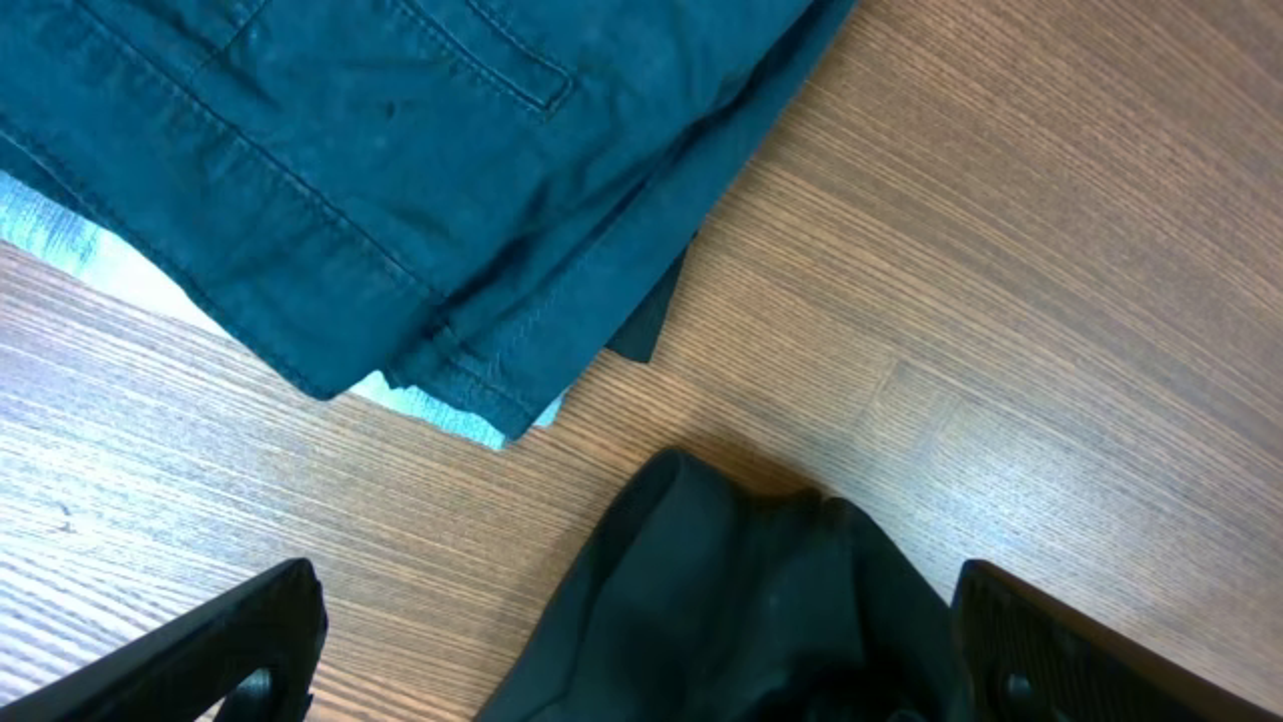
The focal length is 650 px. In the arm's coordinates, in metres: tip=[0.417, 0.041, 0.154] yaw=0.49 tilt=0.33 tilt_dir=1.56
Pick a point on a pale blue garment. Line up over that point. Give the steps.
Pale blue garment: at (77, 247)
Where the gripper would land: (572, 380)
Gap right in the picture: about -0.158 m
Gap up in the picture: about 0.050 m
Picture right, in the arm's axes = (cos(yaw), sin(yaw)) = (cos(0.49), sin(0.49)) = (0.882, 0.471)
Picture up, in the arm's axes = (-sin(yaw), cos(yaw)) = (-0.471, 0.882)
Move = gap right * picture right + gap up * picture up = -0.158 * (0.882, 0.471) + 0.050 * (-0.471, 0.882) = (-0.163, -0.030) m
Goal = tip + move = (0.417, 0.041) + (-0.163, -0.030) = (0.254, 0.011) m
Distance to move = sqrt((-0.163)^2 + (-0.030)^2) = 0.166 m
Already lined up (within 0.02 m)? 0.166 >= 0.02, so no
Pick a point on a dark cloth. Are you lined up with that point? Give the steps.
Dark cloth: at (415, 177)
Where the gripper would land: (572, 380)
Gap right in the picture: about -0.043 m
Gap up in the picture: about 0.067 m
Picture right, in the arm's axes = (cos(yaw), sin(yaw)) = (cos(0.49), sin(0.49)) = (0.882, 0.471)
Picture up, in the arm's axes = (-sin(yaw), cos(yaw)) = (-0.471, 0.882)
Move = gap right * picture right + gap up * picture up = -0.043 * (0.882, 0.471) + 0.067 * (-0.471, 0.882) = (-0.069, 0.039) m
Goal = tip + move = (0.417, 0.041) + (-0.069, 0.039) = (0.348, 0.080) m
Distance to move = sqrt((-0.069)^2 + 0.039^2) = 0.079 m
Lined up (within 0.02 m)? 0.079 >= 0.02, so no
